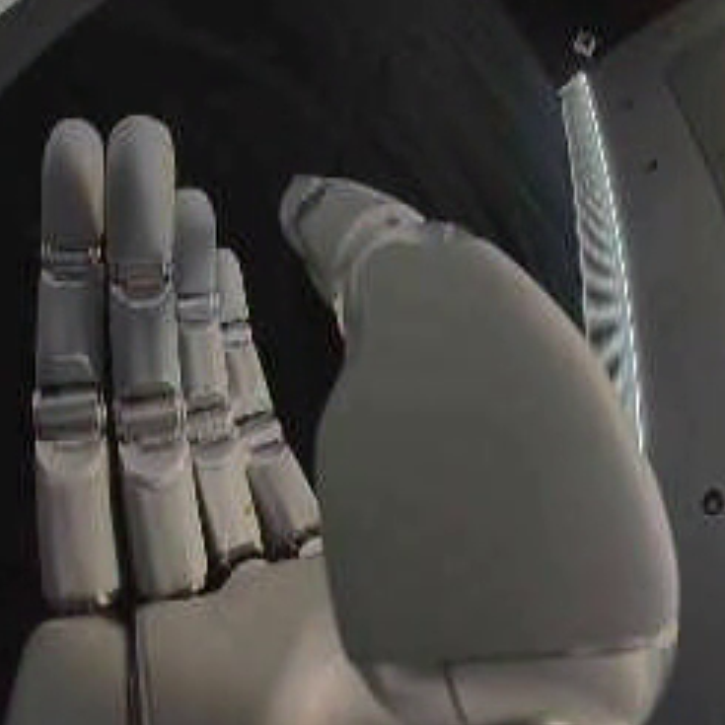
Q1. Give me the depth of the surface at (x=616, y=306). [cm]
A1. about 139.0 cm

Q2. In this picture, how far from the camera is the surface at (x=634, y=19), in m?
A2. about 1.829 m

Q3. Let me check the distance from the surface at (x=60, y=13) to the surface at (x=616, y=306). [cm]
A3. about 172.0 cm

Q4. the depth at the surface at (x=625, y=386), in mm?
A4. about 1246 mm

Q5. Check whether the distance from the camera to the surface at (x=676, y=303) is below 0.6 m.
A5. no

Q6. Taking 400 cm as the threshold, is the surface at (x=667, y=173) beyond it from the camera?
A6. no

